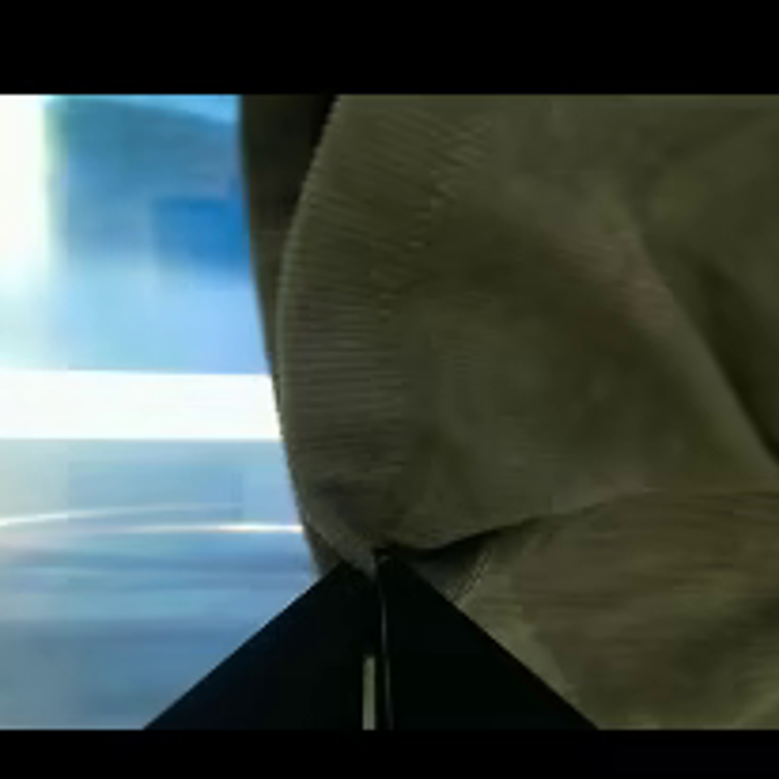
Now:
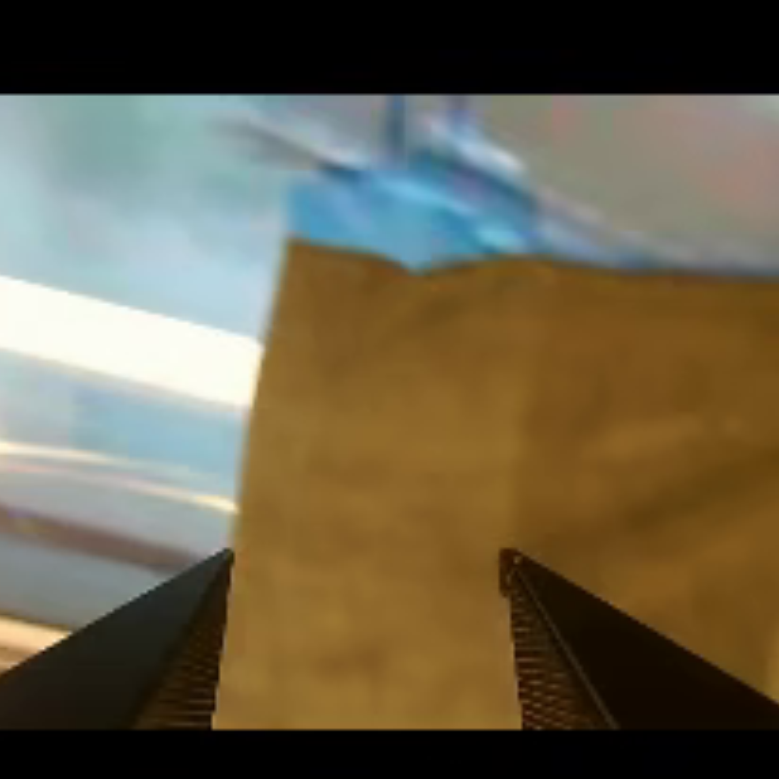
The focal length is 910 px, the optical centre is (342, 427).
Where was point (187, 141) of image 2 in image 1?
[245, 349]
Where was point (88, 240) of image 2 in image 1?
[157, 468]
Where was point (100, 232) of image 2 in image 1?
[168, 458]
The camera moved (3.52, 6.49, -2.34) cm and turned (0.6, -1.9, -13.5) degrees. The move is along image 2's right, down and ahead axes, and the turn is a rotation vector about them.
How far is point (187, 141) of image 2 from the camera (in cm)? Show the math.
Match in image 1: (245, 349)
Lens distortion: small
Corrected for the turn = (245, 349) rotated by (-0.6, 1.9, 13.5) degrees = (295, 342)
Shift in y = 342 - 141 = 201 px
Pixels from centre = 342 - 427 = -85 px
Depth = (focal length * move down - pixels from centre * move ahead) / shift = (910 * 6.49 - (-85) * (-2.34)) / 201 = (5905.9 - 198.9) / 201 = 5707 / 201 = 28.4 cm
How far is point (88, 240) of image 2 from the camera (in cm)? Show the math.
Match in image 1: (157, 468)
Lens distortion: small
Corrected for the turn = (157, 468) rotated by (-0.6, 1.9, 13.5) degrees = (182, 437)
Shift in y = 437 - 240 = 197 px
Pixels from centre = 437 - 427 = 10 px
Depth = (focal length * move down - pixels from centre * move ahead) / shift = (910 * 6.49 - 10 * (-2.34)) / 197 = (5905.9 - (-23.4)) / 197 = 5929.3 / 197 = 30.1 cm
